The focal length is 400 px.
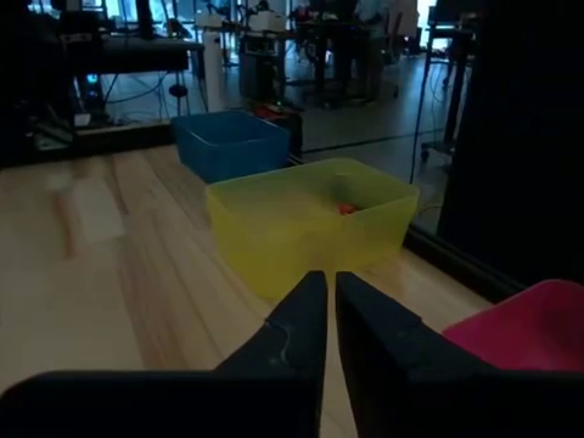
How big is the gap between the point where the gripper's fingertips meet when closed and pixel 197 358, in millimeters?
203

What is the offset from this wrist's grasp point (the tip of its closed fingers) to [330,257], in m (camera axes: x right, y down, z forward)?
(0.024, 0.015, 0.238)

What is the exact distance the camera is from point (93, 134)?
700mm

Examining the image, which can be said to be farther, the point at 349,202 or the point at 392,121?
the point at 392,121

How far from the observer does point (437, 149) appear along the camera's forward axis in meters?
2.963

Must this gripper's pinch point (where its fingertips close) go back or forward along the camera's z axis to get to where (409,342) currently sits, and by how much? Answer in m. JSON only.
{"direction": "back", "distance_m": 0.043}

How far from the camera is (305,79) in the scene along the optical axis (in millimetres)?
4659

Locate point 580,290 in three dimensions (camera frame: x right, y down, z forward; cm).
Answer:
(18.0, 4.4, 24.5)

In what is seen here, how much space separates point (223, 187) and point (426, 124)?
375.2 cm

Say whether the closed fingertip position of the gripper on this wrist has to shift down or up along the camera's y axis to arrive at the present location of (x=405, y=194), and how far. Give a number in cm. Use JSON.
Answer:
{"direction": "up", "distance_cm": 4.4}

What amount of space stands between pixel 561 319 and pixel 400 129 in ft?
12.106

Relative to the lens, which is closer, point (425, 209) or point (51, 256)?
point (51, 256)

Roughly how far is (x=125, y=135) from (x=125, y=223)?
12.21 inches

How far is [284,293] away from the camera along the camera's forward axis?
340 mm

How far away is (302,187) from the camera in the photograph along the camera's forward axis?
44.8 centimetres

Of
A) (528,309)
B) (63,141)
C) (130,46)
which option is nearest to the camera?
(528,309)

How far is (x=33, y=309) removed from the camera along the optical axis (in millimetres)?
321

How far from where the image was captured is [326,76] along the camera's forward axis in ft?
15.129

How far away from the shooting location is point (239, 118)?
0.668m

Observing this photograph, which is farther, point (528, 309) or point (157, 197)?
point (157, 197)

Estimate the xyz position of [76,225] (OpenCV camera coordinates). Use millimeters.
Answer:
(-247, 8, 448)

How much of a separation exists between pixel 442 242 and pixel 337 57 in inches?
178.89

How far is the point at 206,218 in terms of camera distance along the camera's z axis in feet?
1.539

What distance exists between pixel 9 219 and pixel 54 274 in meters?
0.152

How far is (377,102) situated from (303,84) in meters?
0.895

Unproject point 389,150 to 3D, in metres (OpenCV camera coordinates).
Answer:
(0.795, -0.559, 3.216)

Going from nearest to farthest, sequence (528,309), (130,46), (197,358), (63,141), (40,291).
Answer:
(528,309) → (197,358) → (40,291) → (63,141) → (130,46)
